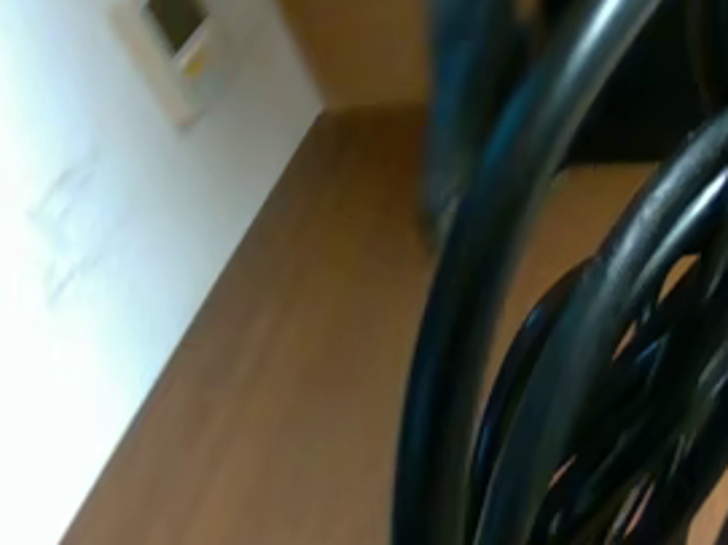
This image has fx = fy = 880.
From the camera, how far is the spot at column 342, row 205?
About 93.3 centimetres.

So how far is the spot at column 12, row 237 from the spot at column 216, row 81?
About 29.2 centimetres.

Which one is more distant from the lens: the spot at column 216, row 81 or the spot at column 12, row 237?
The spot at column 216, row 81.

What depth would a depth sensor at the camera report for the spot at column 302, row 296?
About 84.2 centimetres.

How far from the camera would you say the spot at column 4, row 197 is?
About 70.0 centimetres.

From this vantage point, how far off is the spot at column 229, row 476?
About 70.0 centimetres.

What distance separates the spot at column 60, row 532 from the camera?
About 71.6 centimetres.

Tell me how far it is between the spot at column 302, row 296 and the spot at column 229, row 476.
About 20.4 centimetres.

